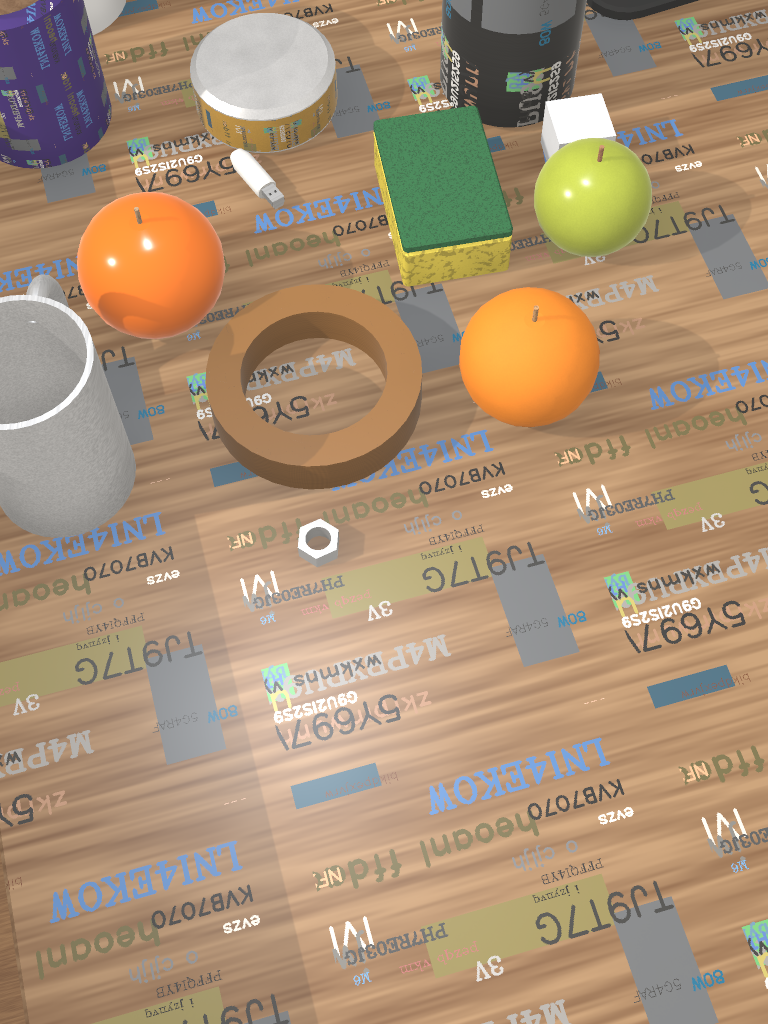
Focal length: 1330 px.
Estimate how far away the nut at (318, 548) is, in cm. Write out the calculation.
Actual span ≈ 2.4 cm
Edges: (318, 519), (318, 566)
Span in the image = 566 - 519 = 47 px
Depth = focal length · actual span / span in the image = 1330 · 2.4 / 47 = 67.9 cm
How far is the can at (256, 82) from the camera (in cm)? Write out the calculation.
Actual span ≈ 8.4 cm
Edges: (192, 87), (336, 78)
Span in the image = √((336 - 192)² + (87 - 78)²) = 144 px
Depth = focal length · actual span / span in the image = 1330 · 8.4 / 144 = 77.6 cm
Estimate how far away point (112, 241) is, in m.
0.67
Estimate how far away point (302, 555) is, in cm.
66.2
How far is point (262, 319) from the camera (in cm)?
70.4
